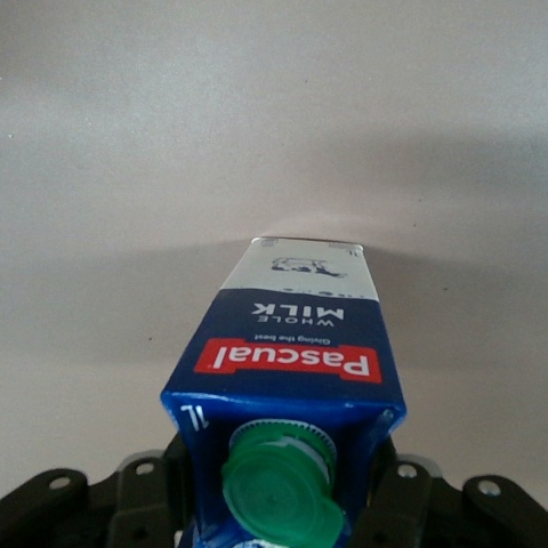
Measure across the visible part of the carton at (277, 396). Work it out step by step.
Physical size ~ 6.8 cm
Edges: (174, 419), (395, 372)
Apparent size = sqrt((395 - 174)**2 + (419 - 372)**2) = 226 px
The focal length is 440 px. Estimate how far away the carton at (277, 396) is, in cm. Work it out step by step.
Distance from the camera = focal length * physical size / apparent size = 440 * 6.8 / 226 = 13.2 cm
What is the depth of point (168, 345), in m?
0.332
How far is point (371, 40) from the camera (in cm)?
26.4
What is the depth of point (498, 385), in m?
0.338
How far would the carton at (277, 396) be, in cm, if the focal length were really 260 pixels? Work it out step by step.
Distance from the camera = focal length * physical size / apparent size = 260 * 6.8 / 226 = 7.8 cm
